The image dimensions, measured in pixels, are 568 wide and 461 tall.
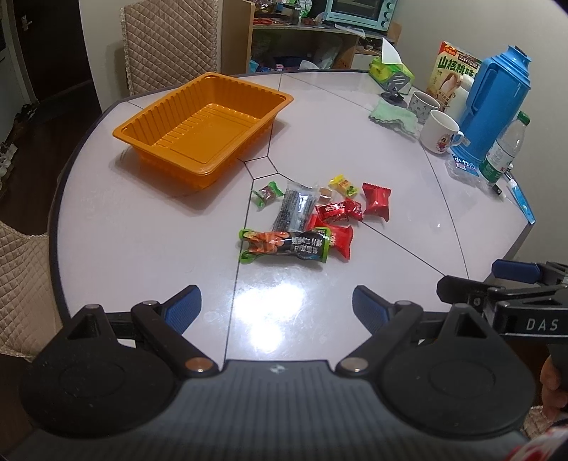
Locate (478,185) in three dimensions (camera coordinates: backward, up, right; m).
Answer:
(-0.512, 0.095, 0.497)

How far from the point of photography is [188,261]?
0.328 meters

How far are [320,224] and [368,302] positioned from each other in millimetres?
255

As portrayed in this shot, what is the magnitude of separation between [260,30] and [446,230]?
1.428m

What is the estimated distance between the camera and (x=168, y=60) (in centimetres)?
95.8

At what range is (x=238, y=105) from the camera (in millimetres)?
518

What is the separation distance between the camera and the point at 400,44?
3.769 feet

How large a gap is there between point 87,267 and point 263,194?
281 mm

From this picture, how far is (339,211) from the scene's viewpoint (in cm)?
38.2

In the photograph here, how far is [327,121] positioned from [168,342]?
56.8cm

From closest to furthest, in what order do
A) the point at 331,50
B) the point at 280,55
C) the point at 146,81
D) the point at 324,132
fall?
the point at 324,132 → the point at 146,81 → the point at 331,50 → the point at 280,55

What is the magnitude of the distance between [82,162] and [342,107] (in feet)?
1.973

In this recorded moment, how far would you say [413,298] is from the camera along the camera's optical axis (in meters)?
0.333

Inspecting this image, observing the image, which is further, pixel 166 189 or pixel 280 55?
pixel 280 55

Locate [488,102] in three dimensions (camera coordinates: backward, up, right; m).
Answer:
(-0.425, 0.290, 0.501)

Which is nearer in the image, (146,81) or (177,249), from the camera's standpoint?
(177,249)

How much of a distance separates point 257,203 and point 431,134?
0.446 metres

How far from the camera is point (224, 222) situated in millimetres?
369

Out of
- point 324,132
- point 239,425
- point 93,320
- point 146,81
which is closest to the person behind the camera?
point 239,425

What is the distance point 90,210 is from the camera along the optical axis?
1.144 feet

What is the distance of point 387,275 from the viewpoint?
350 millimetres

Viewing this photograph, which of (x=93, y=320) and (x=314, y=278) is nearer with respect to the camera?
(x=93, y=320)

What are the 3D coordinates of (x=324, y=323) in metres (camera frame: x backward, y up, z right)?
(-0.304, -0.121, 0.057)
